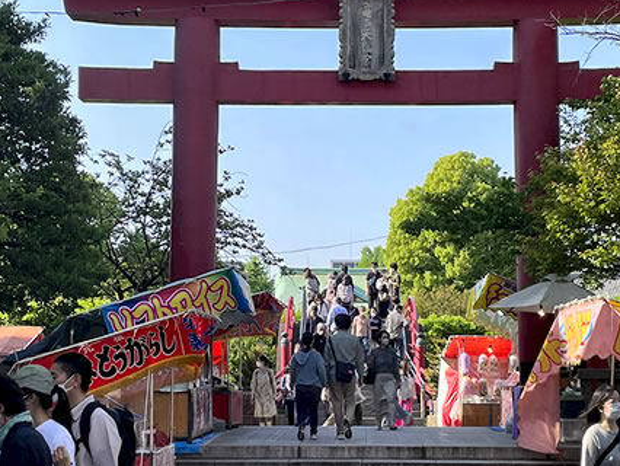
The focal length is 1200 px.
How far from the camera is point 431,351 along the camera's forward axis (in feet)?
135

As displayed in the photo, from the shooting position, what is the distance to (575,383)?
17113 millimetres

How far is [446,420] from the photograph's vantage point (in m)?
26.8

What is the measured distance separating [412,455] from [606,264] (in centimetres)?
371

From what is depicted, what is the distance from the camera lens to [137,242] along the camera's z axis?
26067 millimetres

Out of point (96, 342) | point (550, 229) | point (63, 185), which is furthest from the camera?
point (63, 185)

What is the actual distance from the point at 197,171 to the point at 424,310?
32.4 meters

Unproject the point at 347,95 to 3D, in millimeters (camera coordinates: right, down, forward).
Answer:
(588, -2178, 18981)

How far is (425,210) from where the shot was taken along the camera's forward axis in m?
18.9

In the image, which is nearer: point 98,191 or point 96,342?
point 96,342

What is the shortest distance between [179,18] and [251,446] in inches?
272

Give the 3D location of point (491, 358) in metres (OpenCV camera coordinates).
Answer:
(3.85, 2.68, 25.45)

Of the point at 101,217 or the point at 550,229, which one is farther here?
the point at 101,217

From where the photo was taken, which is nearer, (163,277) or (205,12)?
(205,12)

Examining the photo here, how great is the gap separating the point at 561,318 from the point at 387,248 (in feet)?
160

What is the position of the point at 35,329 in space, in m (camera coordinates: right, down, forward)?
(-5.74, 2.02, 25.76)

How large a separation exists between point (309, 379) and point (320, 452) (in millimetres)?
1004

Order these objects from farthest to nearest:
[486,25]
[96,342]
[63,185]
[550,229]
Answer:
[63,185] > [486,25] > [550,229] > [96,342]

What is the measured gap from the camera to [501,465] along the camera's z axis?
16.1m

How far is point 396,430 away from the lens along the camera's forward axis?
1911cm

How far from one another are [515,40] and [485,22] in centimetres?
57

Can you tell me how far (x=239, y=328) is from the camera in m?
21.2

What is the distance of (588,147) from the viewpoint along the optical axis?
16.5m
